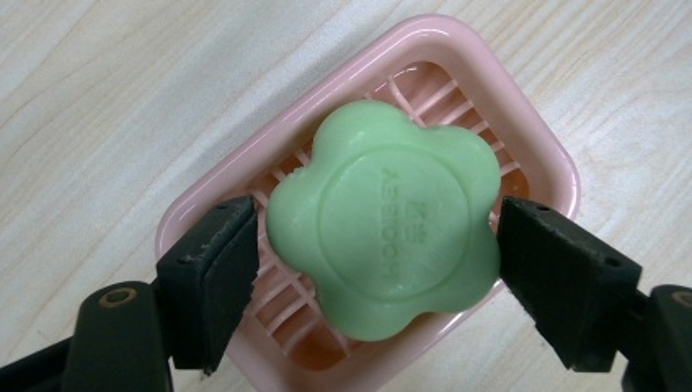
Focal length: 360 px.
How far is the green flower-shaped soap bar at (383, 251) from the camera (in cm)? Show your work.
Physical size ≈ 5.9 cm
Edges: (383, 103), (383, 337)
Size in pixels = 337 − 103 = 234 px
Distance from the camera = focal length × physical size / size in pixels = 360 × 5.9 / 234 = 9.1 cm
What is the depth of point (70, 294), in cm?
13.7
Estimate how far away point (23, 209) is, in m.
0.135
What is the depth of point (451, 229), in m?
0.088
